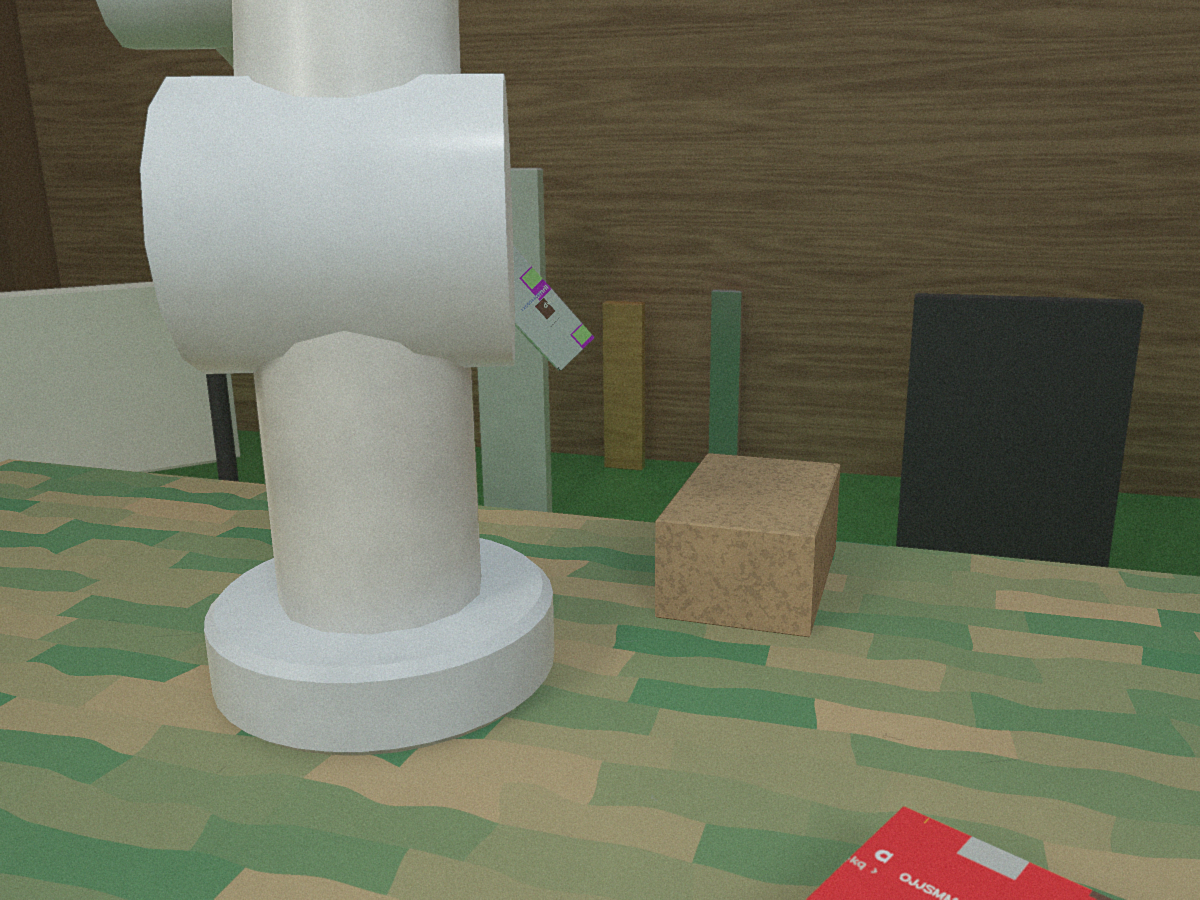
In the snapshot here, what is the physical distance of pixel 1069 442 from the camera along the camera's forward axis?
84.77 inches

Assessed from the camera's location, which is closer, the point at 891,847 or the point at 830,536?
the point at 891,847

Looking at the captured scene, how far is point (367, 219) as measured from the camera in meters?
0.330

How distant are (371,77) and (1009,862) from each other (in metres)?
0.302

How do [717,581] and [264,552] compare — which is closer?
[717,581]

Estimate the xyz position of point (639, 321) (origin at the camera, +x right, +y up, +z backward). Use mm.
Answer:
(122, 398, -3228)

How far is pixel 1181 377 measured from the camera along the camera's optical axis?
2973 mm

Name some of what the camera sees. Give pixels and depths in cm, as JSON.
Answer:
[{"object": "box", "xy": [748, 544], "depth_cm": 44.8}]

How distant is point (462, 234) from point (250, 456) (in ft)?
11.300

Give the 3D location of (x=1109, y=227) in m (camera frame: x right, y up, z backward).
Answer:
(1.425, 0.622, -2.916)

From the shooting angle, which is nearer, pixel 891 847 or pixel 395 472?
pixel 891 847

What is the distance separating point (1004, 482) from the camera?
2.215 m

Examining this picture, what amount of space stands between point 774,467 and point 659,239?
2.824 m

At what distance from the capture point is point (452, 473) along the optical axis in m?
0.385

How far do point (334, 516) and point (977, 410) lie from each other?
2.028 m

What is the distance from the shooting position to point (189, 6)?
0.571 m

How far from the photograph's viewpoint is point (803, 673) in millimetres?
422

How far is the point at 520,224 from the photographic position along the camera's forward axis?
2656 mm
